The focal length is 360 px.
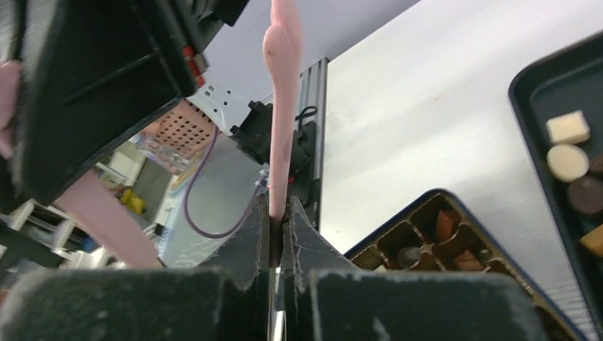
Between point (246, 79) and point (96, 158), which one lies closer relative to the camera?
point (96, 158)

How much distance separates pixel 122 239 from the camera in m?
0.146

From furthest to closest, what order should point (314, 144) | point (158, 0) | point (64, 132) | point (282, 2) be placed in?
point (314, 144) → point (158, 0) → point (64, 132) → point (282, 2)

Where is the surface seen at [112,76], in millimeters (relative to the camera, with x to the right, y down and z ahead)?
(-77, -38, 141)

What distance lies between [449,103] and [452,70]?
0.064 meters

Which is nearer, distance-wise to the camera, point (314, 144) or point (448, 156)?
point (448, 156)

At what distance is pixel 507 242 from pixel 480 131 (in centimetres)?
14.4

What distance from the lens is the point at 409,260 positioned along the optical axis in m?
0.377

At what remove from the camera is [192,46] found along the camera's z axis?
16.5 cm

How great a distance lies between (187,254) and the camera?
75.9 cm

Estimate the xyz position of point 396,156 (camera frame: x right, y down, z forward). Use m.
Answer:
(0.131, -0.019, 0.505)

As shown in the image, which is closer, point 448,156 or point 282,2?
point 282,2

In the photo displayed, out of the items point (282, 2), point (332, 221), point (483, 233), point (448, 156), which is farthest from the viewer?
point (332, 221)

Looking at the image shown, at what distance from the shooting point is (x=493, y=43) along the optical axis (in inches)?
19.57

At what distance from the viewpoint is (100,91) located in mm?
138

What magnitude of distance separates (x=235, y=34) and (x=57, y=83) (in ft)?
2.433

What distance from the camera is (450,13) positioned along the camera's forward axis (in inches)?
23.61

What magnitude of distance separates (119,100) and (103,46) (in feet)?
0.074

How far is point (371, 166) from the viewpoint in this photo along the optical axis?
1.727ft

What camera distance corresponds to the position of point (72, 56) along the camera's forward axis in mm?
128

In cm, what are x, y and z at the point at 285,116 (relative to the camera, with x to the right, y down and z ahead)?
(-0.4, -1.4, 9.3)

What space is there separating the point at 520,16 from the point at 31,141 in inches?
22.58

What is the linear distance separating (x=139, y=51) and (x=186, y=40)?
0.075ft
